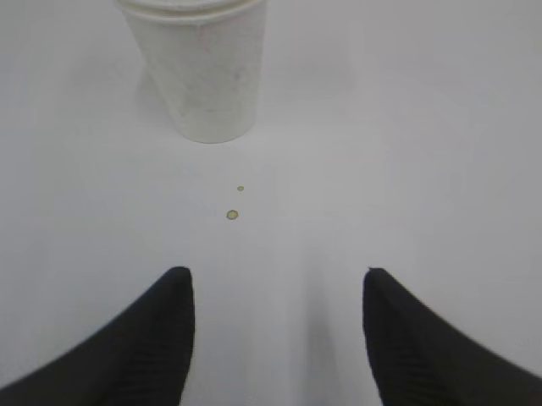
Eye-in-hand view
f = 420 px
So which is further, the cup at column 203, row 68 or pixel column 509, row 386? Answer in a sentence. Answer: Of the cup at column 203, row 68 and pixel column 509, row 386, the camera is farther from the cup at column 203, row 68.
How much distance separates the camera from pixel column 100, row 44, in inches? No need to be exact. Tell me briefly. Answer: The depth of pixel column 100, row 44 is 12 in.
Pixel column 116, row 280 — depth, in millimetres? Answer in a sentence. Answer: The camera sees pixel column 116, row 280 at a depth of 194 mm.
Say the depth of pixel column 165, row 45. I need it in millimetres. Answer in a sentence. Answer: Looking through the camera, pixel column 165, row 45 is about 192 mm away.
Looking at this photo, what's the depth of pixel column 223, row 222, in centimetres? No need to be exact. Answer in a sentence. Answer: The distance between the lens and pixel column 223, row 222 is 21 cm.
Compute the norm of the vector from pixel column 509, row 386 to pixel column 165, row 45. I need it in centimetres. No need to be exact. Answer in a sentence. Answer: As the crow flies, pixel column 509, row 386 to pixel column 165, row 45 is 18 cm.
